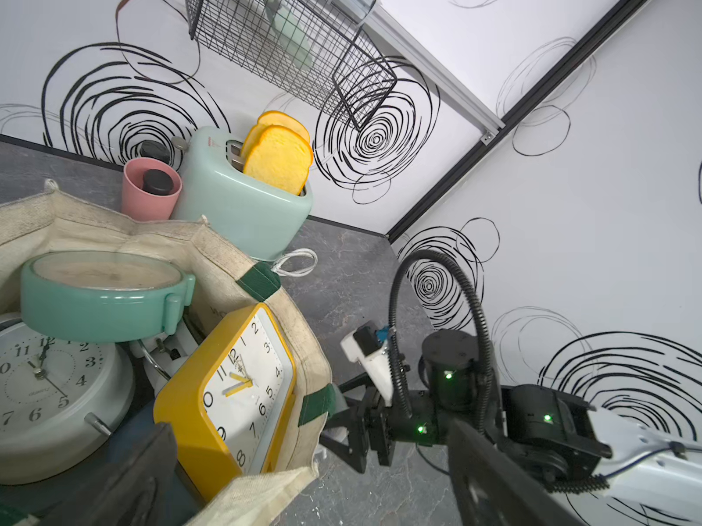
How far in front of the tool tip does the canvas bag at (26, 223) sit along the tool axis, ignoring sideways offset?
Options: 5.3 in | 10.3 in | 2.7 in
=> 5.3 in
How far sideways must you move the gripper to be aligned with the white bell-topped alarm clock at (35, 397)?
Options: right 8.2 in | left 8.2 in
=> left 8.2 in
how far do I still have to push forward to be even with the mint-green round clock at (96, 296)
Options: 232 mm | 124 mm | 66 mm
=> 124 mm
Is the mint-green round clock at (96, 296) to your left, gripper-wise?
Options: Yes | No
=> Yes
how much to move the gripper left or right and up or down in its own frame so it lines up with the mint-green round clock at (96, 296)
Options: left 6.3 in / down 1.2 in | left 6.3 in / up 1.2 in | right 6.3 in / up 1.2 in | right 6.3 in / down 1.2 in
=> left 6.3 in / down 1.2 in
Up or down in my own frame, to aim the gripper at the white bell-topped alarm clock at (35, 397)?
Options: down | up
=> down
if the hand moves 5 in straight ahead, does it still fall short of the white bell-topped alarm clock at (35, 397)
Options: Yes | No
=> No
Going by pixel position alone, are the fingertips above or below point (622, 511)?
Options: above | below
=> above
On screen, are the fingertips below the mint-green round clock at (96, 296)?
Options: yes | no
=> yes
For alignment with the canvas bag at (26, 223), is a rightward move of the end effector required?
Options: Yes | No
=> No
